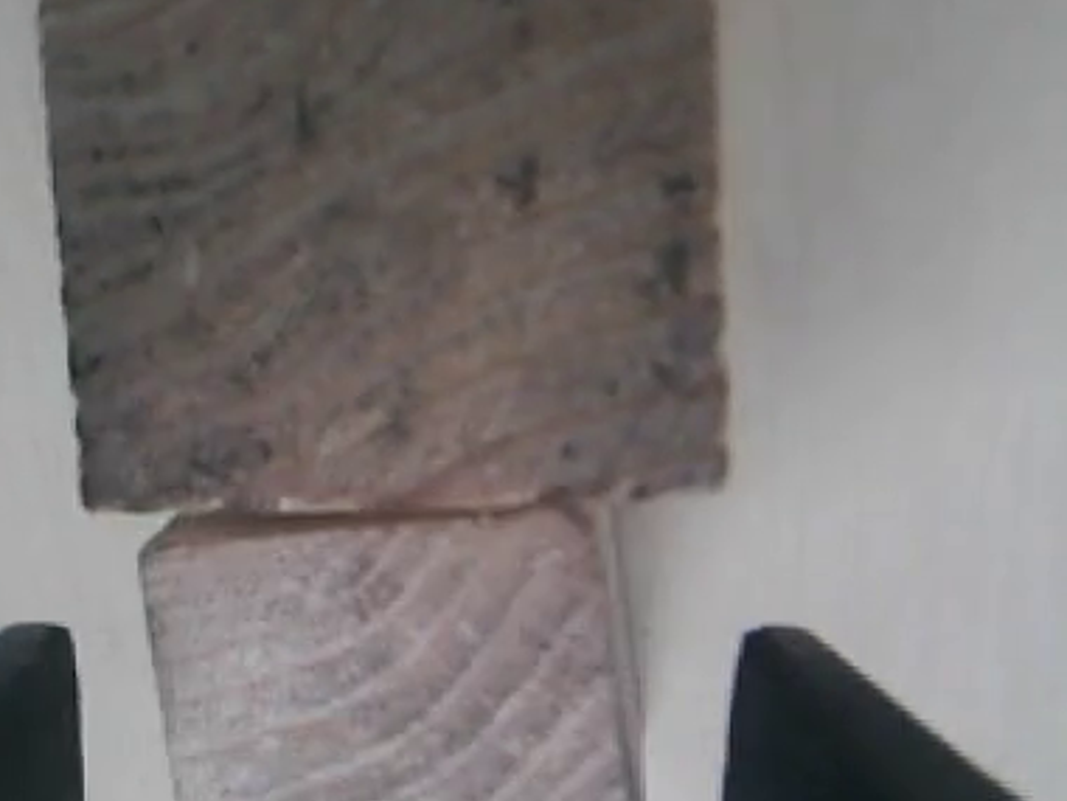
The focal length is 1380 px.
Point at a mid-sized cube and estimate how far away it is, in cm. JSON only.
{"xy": [383, 85], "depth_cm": 9.7}
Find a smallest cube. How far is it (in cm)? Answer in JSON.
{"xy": [400, 706], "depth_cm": 11.1}
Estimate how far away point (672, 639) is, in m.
0.15
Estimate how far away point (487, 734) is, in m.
0.11
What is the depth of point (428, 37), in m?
0.10
